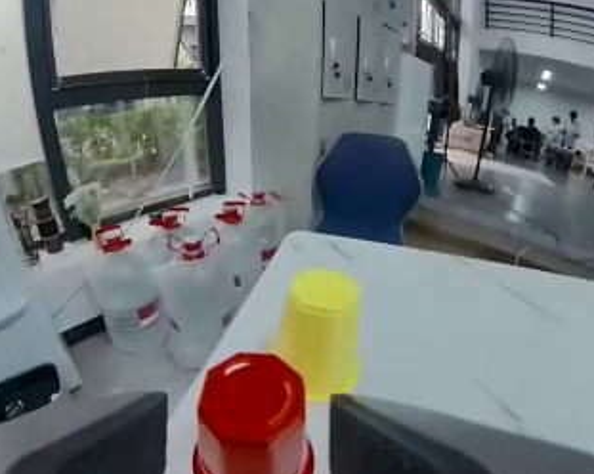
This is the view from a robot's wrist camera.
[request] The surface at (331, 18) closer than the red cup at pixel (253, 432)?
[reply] No.
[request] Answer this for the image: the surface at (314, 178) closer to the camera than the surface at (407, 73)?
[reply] Yes.
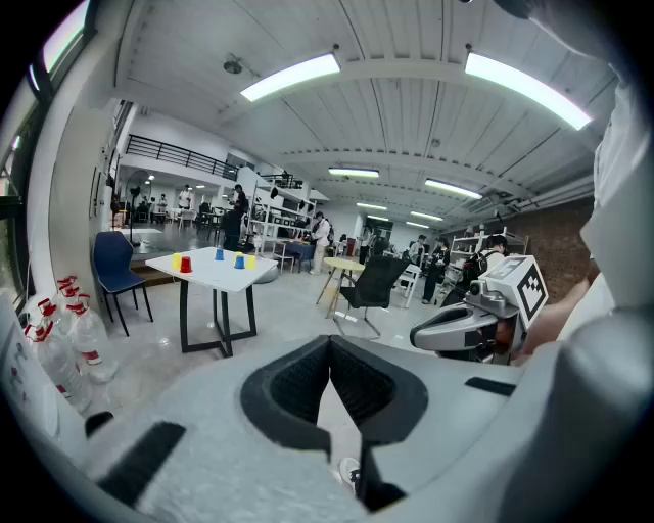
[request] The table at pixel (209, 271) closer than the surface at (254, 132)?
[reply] Yes.
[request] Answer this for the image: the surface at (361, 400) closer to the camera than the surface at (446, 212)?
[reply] Yes.
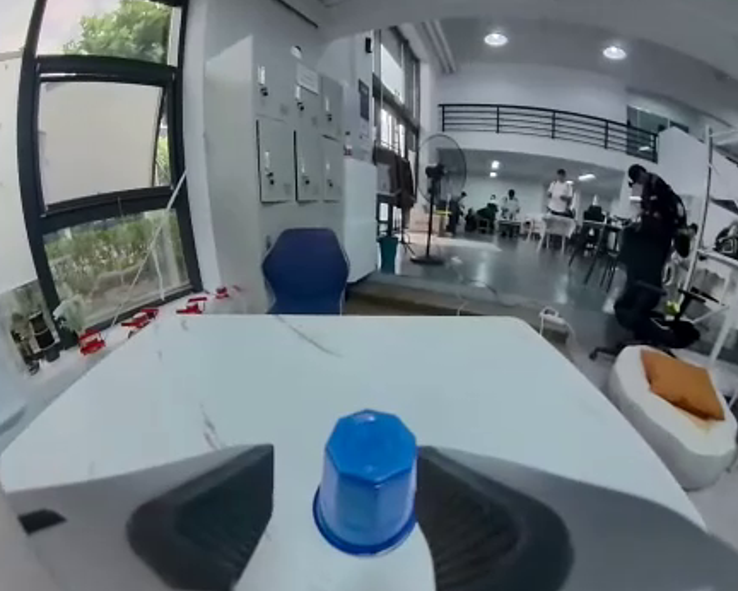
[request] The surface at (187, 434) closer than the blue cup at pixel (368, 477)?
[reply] No.
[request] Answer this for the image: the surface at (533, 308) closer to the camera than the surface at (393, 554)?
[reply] No.
